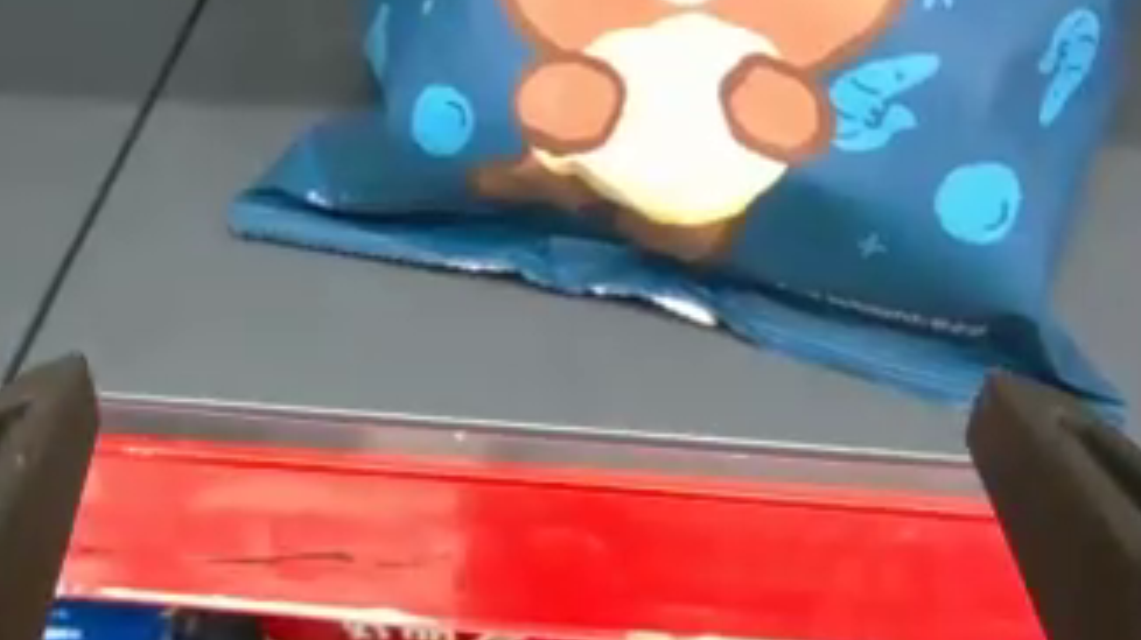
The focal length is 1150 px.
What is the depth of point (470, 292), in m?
0.285
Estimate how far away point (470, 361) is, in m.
0.269
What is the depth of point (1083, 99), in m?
0.250
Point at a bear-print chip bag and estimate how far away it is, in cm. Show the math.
Position in the image: (740, 15)
Edge pixels: (367, 11), (1110, 107)
Size in pixels = sqrt((1110 - 367)**2 + (107 - 11)**2) = 749 px
Physical size ~ 17.0 cm
Depth = focal length * physical size / size in pixels = 1150 * 17.0 / 749 = 26.1 cm
